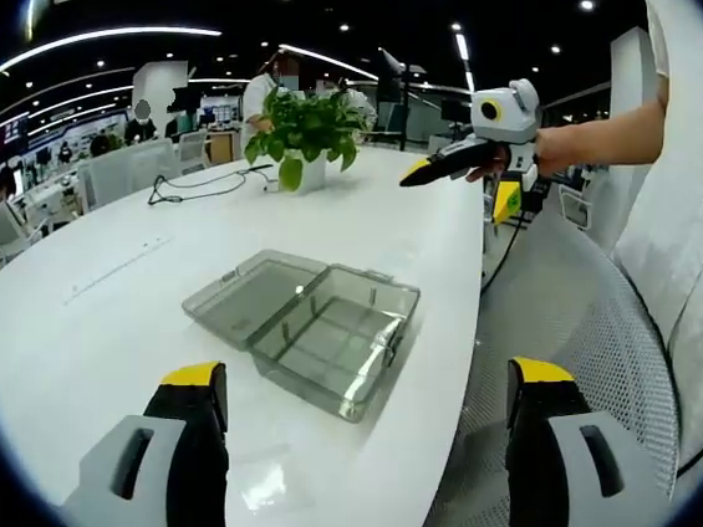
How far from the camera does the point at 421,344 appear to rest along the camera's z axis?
27.7 cm

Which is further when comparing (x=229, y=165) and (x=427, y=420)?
(x=229, y=165)

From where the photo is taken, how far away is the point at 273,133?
628mm

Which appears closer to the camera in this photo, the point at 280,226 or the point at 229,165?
the point at 280,226

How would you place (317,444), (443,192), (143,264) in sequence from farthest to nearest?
1. (443,192)
2. (143,264)
3. (317,444)

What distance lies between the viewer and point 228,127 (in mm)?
4132

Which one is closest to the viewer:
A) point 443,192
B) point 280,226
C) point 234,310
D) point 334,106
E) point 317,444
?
point 317,444

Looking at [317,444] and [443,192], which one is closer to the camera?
[317,444]

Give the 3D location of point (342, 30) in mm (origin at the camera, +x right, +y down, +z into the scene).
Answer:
(-222, -4119, 3280)

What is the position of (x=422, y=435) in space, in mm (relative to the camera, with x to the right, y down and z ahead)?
(58, 149, 184)

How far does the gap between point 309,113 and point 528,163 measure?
568mm

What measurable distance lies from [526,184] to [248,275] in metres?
0.364

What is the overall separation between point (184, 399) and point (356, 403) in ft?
0.430

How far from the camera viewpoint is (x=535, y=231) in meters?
0.304

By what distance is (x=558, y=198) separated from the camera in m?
1.918

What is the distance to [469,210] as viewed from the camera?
0.692 metres

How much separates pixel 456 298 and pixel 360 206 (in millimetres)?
382

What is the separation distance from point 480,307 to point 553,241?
14.3 centimetres

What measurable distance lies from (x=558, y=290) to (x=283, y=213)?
552 mm

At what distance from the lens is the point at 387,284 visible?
0.303 meters

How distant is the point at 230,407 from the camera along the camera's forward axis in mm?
195

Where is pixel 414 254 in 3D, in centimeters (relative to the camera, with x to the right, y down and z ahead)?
(11.2, -1.6, 45.5)

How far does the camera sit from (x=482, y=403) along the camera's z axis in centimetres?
21.1
